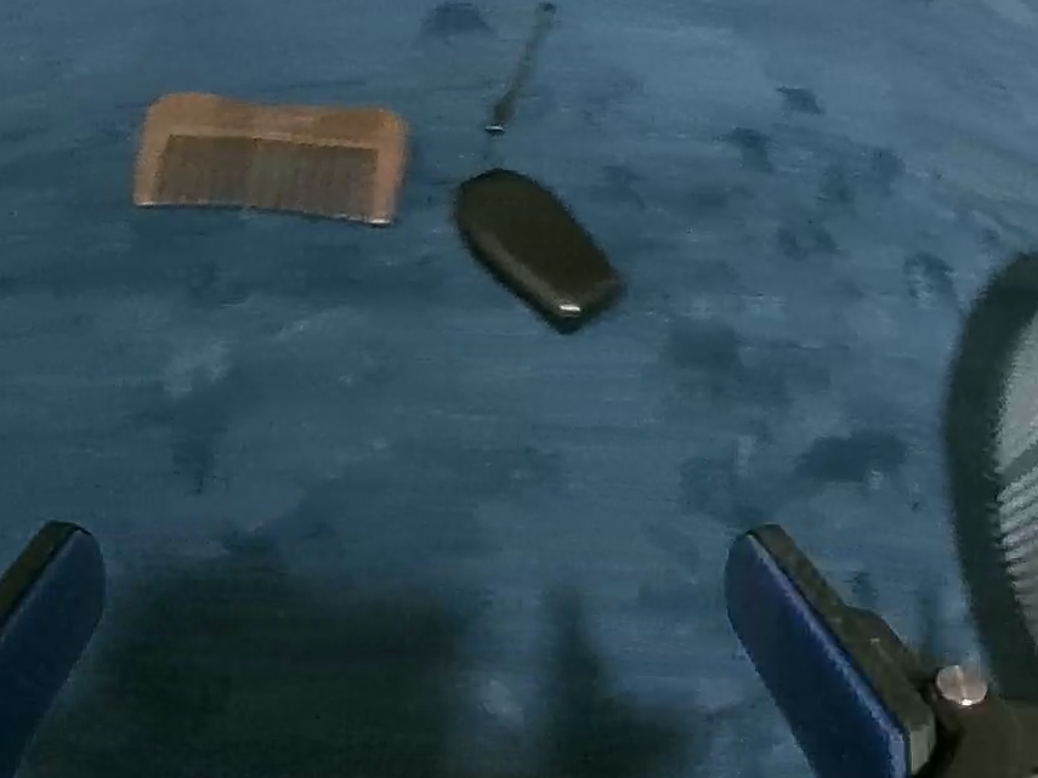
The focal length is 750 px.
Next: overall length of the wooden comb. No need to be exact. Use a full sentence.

The span of the wooden comb along its longest direction is 4 in.

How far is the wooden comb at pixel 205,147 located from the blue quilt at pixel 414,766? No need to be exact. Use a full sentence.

The wooden comb at pixel 205,147 and the blue quilt at pixel 414,766 are 8 in apart.

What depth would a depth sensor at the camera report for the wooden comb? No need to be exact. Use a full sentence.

Along the camera's viewing axis, the wooden comb is 10 in out.

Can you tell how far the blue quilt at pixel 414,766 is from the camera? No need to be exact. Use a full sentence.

The blue quilt at pixel 414,766 sits 7 in from the camera.

